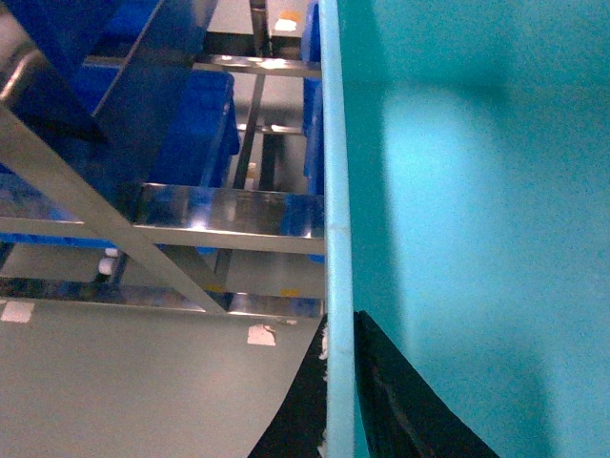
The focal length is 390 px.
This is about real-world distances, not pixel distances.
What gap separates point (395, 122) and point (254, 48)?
0.85 m

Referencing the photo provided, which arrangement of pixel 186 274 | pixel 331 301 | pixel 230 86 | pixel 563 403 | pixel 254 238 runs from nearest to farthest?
pixel 331 301 < pixel 563 403 < pixel 254 238 < pixel 186 274 < pixel 230 86

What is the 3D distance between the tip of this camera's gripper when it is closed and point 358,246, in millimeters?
63

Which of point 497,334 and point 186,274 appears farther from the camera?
point 186,274

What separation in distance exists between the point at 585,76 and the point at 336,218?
0.18 metres

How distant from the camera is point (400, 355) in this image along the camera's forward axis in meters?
0.08

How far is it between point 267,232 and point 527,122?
0.571ft

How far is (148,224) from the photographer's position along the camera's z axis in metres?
0.28

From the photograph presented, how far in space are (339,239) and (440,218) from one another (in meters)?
0.10

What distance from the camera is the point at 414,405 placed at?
0.07 m

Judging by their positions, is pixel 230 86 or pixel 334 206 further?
pixel 230 86

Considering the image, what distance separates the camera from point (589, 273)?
0.534ft

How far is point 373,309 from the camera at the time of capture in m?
0.15

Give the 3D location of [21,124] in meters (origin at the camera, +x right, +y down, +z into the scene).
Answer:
(-0.124, -0.048, 0.167)

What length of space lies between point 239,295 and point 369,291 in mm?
554

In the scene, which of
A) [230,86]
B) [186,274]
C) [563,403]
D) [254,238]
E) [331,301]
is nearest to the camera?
[331,301]

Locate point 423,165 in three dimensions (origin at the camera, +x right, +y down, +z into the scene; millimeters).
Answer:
(50, -32, 173)

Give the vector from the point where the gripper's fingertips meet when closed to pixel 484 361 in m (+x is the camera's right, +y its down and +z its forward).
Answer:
(0.059, 0.026, 0.049)

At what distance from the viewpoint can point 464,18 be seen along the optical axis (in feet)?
0.51

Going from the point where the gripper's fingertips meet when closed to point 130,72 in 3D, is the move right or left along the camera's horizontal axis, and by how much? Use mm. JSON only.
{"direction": "left", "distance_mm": 145}

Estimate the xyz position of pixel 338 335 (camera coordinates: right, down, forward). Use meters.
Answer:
(0.005, 0.018, 0.071)

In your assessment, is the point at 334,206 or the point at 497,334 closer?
the point at 334,206

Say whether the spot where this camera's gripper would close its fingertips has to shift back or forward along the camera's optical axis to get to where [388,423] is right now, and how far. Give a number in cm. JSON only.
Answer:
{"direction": "back", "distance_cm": 2.9}

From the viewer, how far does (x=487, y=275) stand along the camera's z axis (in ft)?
0.53

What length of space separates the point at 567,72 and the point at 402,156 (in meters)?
0.09

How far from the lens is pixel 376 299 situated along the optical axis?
0.501 ft

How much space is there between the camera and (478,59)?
0.573ft
